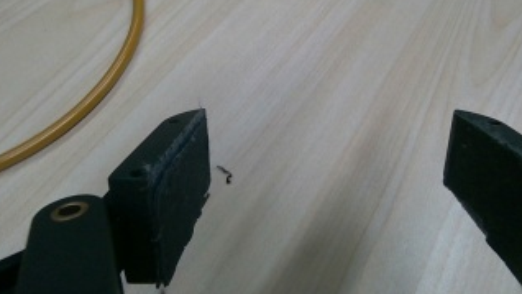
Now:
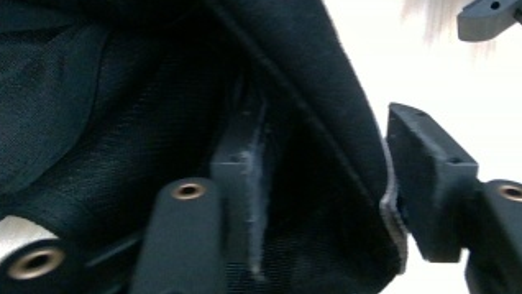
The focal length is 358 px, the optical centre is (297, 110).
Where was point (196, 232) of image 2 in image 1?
on the gripper
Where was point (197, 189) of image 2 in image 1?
on the gripper
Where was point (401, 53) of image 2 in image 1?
out of view
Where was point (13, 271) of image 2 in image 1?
on the gripper
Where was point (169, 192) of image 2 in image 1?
on the gripper
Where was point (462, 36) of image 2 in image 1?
out of view
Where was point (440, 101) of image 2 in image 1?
out of view
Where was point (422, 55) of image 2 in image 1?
out of view
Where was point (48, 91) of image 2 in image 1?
out of view
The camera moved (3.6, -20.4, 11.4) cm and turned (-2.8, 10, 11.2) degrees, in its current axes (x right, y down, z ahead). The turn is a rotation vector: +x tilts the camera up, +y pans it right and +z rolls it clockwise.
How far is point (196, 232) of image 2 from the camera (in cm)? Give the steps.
In image 1: it moves with the camera, so can't triangulate
Estimated depth ~ 5.8 cm
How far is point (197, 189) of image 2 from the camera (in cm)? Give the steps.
In image 1: it moves with the camera, so can't triangulate
Estimated depth ~ 7.0 cm
